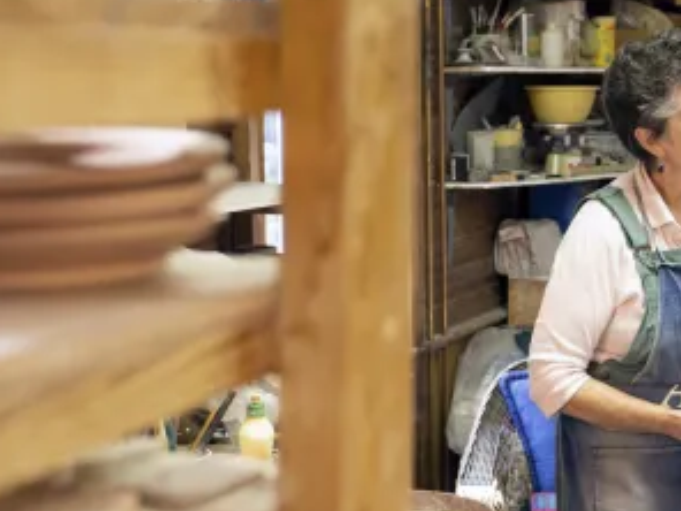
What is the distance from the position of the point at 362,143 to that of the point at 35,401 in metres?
0.27

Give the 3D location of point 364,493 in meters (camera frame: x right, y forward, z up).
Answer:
(0.01, 0.92, -0.14)

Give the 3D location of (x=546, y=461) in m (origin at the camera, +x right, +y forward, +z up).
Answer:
(0.53, 4.12, -0.53)

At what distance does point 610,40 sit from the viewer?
5660 mm

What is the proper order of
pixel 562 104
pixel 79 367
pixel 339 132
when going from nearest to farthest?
pixel 79 367 < pixel 339 132 < pixel 562 104

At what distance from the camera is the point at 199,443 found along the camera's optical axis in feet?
10.4

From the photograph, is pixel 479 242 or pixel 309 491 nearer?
pixel 309 491

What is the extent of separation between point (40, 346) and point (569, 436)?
270 centimetres

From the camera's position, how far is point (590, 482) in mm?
3284

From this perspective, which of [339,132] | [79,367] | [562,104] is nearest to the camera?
[79,367]

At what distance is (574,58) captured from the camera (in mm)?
5570

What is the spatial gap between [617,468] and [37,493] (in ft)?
8.22

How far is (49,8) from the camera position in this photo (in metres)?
0.64

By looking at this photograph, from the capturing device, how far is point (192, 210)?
3.06 ft

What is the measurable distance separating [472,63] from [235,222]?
1.90 metres

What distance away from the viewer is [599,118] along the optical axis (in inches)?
225

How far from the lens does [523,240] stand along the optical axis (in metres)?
5.68

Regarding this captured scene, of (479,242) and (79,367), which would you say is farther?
(479,242)

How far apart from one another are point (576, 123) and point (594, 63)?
221 millimetres

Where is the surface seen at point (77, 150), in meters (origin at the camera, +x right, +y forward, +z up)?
(-0.16, 0.93, 0.06)

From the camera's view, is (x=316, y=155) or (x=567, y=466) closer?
(x=316, y=155)

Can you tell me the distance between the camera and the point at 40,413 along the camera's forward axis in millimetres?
678

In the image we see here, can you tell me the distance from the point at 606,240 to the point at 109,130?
2.31 m
